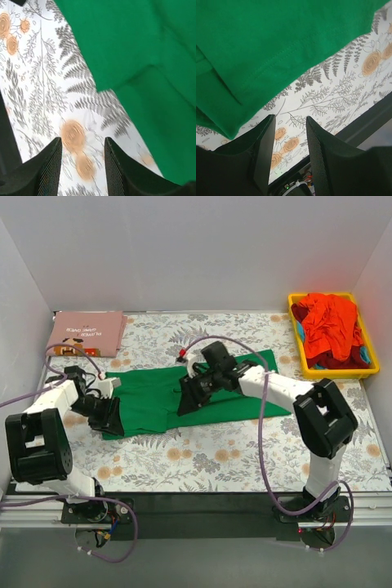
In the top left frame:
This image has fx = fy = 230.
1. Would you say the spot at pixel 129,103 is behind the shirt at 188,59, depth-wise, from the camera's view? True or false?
True
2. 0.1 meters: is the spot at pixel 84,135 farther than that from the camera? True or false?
True
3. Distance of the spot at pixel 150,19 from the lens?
21.5 centimeters
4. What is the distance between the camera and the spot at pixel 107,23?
24.3 centimeters
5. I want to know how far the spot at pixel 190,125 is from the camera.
19.7 centimeters
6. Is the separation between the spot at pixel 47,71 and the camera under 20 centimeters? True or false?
False
